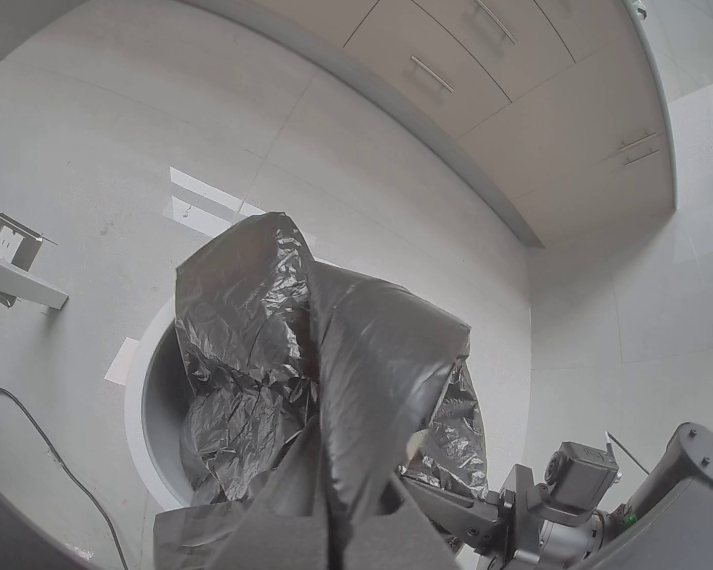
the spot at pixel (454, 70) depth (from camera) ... 54.4cm
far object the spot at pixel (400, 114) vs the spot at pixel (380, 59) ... the spot at pixel (400, 114)
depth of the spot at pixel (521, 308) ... 105.3cm
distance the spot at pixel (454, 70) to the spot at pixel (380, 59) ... 20.1cm
